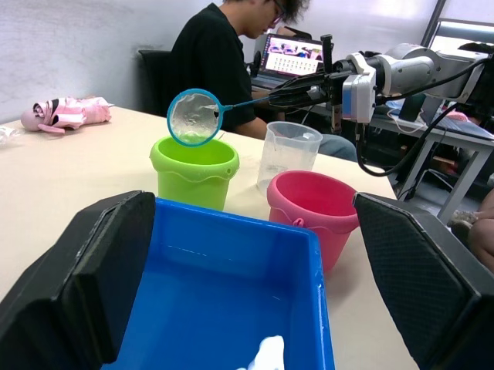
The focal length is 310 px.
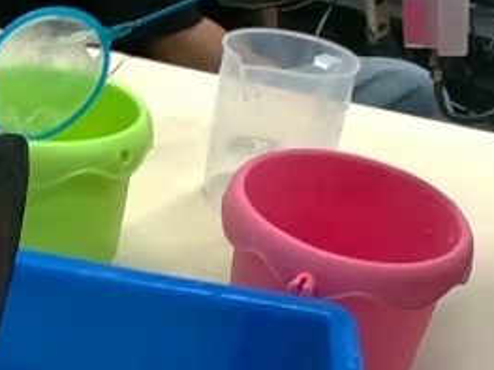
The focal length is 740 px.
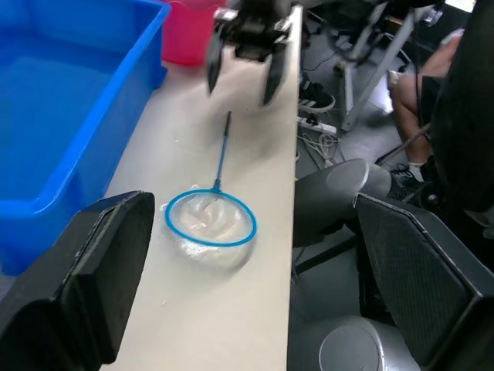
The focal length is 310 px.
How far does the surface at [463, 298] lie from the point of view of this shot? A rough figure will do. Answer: 2 inches
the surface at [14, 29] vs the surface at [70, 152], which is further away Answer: the surface at [14, 29]
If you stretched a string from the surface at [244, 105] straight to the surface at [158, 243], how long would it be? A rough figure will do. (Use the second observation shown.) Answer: 4 inches
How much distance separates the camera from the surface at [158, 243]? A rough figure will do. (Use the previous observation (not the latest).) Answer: 17 inches
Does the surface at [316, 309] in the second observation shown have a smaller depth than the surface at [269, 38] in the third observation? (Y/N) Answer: Y
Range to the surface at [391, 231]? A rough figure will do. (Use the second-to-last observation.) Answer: 15 inches
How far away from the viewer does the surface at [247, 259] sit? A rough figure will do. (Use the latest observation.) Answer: 10 inches
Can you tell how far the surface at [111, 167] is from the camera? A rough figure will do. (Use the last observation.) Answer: 10 inches
